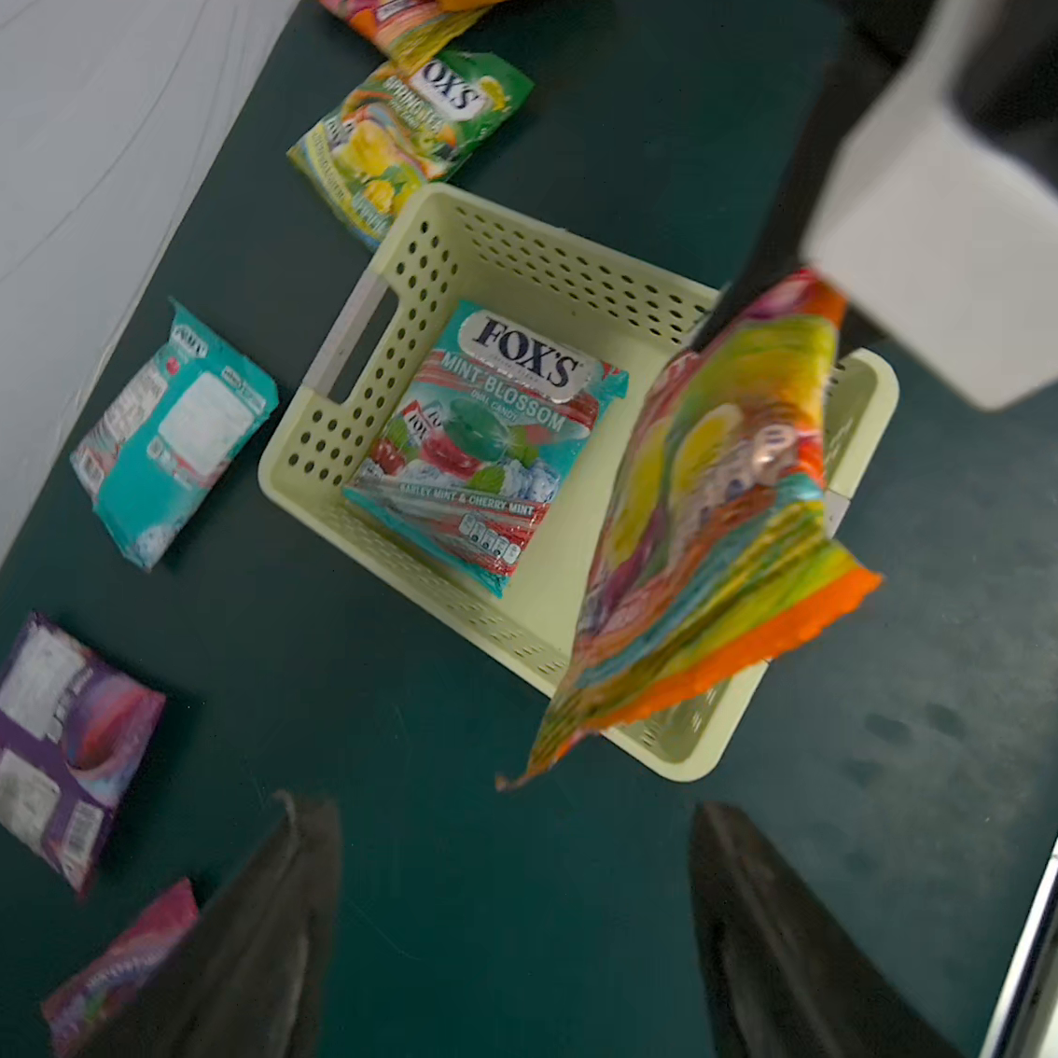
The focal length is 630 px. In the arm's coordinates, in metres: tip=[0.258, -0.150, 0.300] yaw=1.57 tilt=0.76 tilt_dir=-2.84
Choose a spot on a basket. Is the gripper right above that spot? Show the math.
Basket: pixel (459, 251)
Spot straight below the gripper: (651, 703)
Gap right in the picture ~ -0.109 m
Gap up in the picture ~ 0.275 m
Picture right, in the arm's axes = (cos(yaw), sin(yaw)) = (cos(1.57), sin(1.57)) = (0.001, 1.000)
Picture up, in the arm's axes = (-sin(yaw), cos(yaw)) = (-1.000, 0.001)
Move = gap right * picture right + gap up * picture up = -0.109 * (0.001, 1.000) + 0.275 * (-1.000, 0.001) = (-0.275, -0.109) m
Target = tip + move = (0.258, -0.150) + (-0.275, -0.109) = (-0.017, -0.259) m
Length of the move = sqrt((-0.275)**2 + (-0.109)**2) = 0.296 m
Lined up (within 0.02 m)? 0.296 >= 0.02, so no
